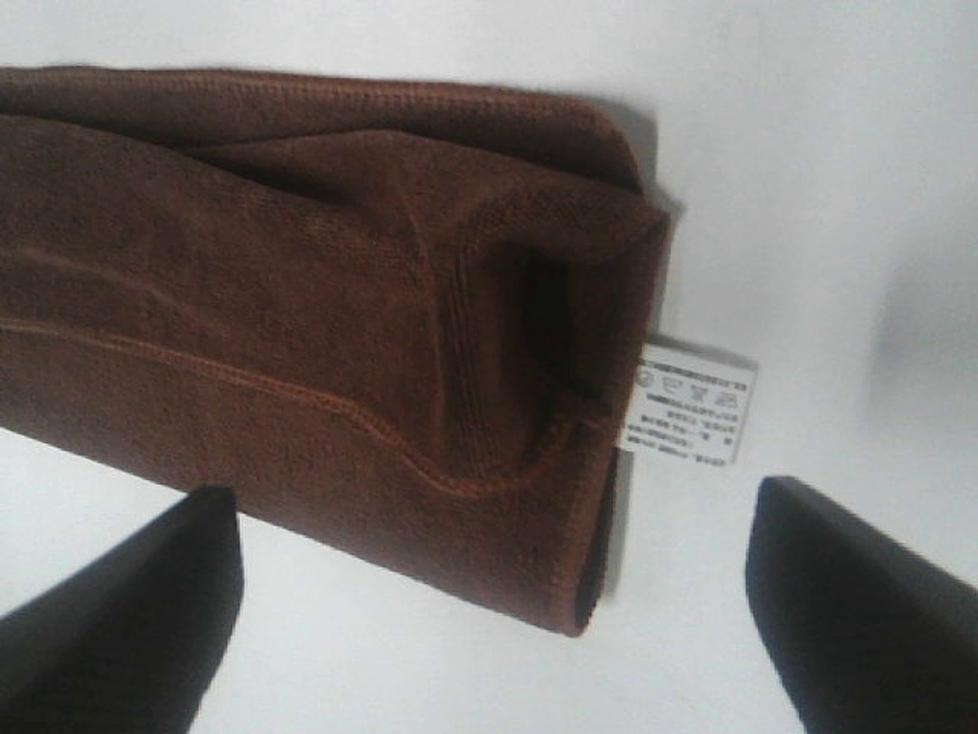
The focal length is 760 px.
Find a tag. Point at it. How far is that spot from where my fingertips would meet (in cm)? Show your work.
Where the fingertips would meet: pixel (490, 539), depth ≈ 12.0 cm
Tag: pixel (686, 401), depth ≈ 17.6 cm
Forward = object depth − fingertip depth = 17.6 − 12.0 = 5.6 cm
Right of the fingertips ≈ 4.5 cm
Down from the fingertips ≈ -1.7 cm
Total distance = √(forward² + right² + down²) = √(5.6² + 4.5² + (-1.7)²) = 7.4 cm
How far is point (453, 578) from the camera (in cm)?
20.3
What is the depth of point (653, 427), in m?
0.181
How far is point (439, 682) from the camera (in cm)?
23.1
